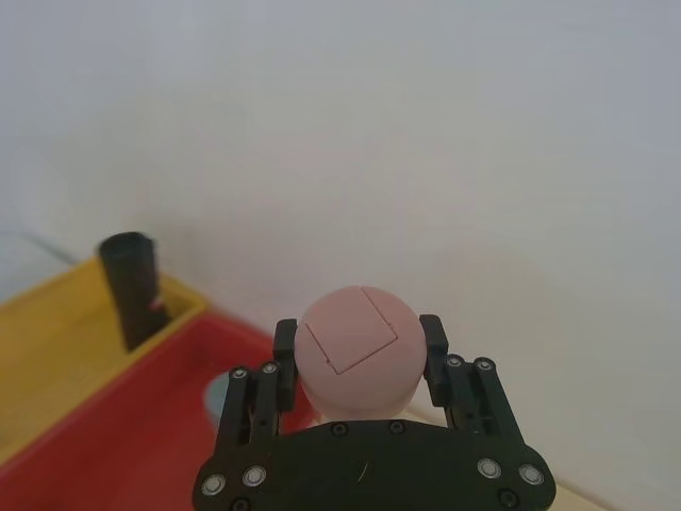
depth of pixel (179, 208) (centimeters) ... 42.8
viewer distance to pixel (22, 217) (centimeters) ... 62.8
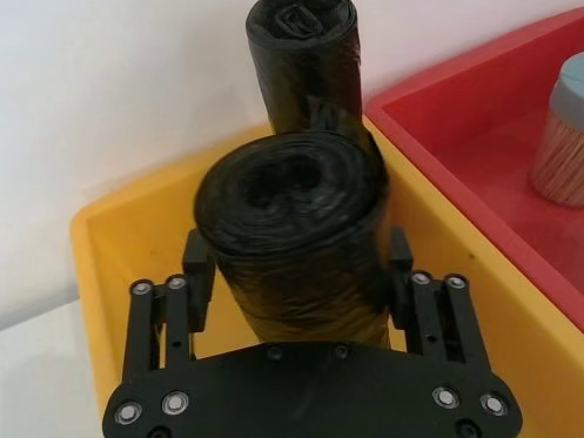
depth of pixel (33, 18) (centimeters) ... 21.0
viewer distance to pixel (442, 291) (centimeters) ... 15.3
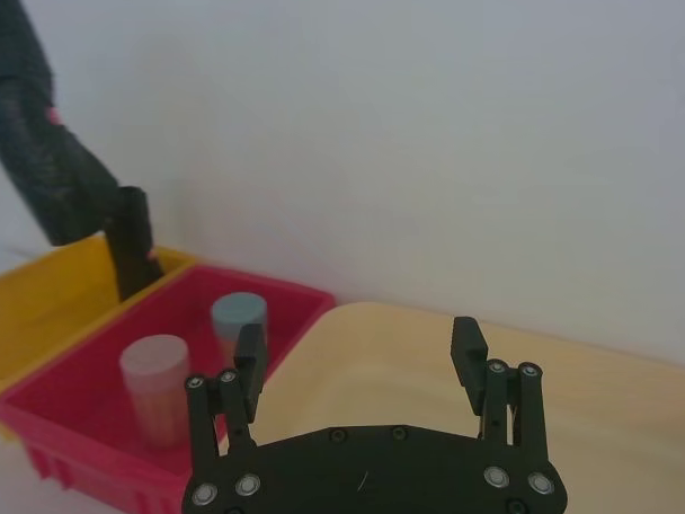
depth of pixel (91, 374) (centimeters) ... 38.3
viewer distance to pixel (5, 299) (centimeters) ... 47.4
